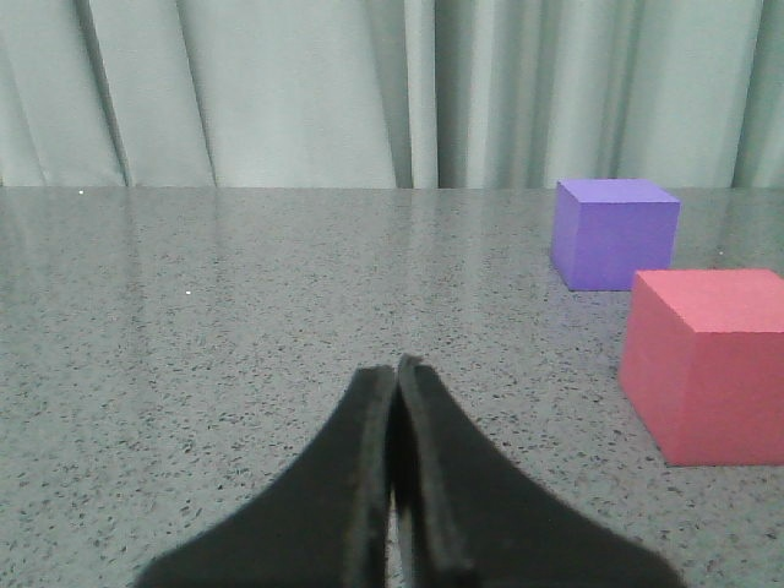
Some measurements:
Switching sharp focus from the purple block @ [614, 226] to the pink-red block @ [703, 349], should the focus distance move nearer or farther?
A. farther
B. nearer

B

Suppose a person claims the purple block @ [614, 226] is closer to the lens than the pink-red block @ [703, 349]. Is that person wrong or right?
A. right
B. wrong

B

